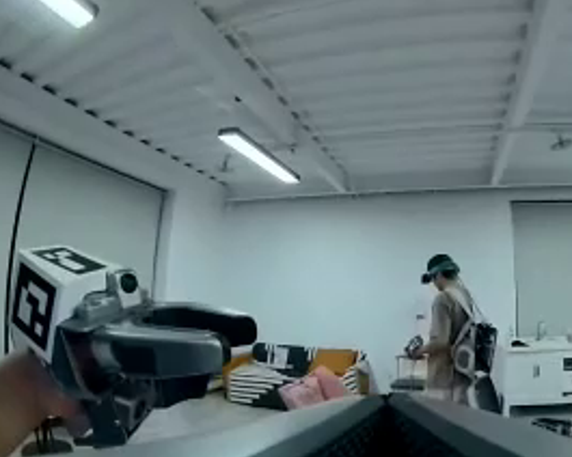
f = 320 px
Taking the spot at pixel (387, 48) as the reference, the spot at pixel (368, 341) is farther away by 1.95 meters.
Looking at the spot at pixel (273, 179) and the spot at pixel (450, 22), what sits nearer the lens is the spot at pixel (450, 22).
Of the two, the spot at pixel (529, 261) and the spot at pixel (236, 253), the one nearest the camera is the spot at pixel (529, 261).
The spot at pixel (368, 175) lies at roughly 4.17 meters from the camera.
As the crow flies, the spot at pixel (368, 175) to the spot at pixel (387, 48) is 2.33 meters.
